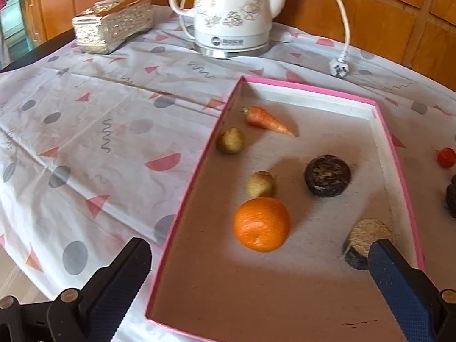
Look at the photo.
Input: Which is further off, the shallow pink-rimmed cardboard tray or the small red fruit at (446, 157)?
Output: The small red fruit.
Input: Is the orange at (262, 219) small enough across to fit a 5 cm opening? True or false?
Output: True.
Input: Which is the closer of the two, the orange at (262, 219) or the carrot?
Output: The orange.
